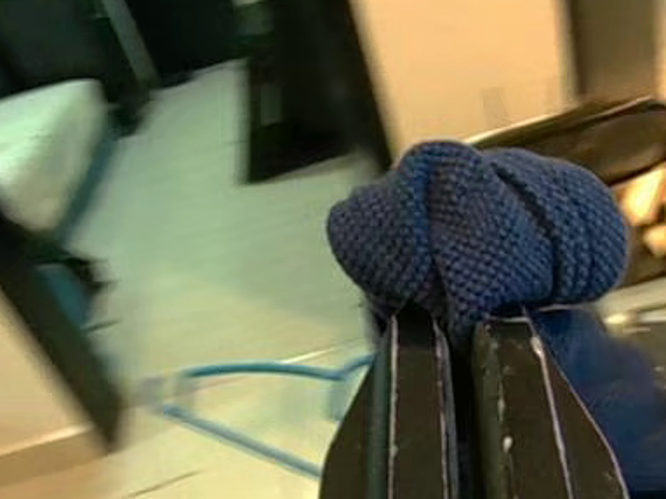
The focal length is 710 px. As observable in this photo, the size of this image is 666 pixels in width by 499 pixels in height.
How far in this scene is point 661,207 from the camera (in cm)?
95.8

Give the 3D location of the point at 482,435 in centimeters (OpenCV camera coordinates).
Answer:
(1.6, 2.0, 7.6)

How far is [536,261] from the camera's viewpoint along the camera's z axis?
0.304ft

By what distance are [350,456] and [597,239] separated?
4.7 centimetres

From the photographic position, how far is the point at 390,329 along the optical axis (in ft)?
0.300

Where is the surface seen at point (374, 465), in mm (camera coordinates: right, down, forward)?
(4, 21, 71)

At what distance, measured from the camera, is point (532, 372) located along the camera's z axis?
0.255 feet

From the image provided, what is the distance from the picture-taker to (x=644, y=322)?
1.148 ft

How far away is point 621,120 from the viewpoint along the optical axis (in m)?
0.821

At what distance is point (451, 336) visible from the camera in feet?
0.298

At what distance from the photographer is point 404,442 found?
0.072 meters

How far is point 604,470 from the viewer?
0.067 meters

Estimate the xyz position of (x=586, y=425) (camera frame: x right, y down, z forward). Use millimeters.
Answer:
(26, 18, 72)
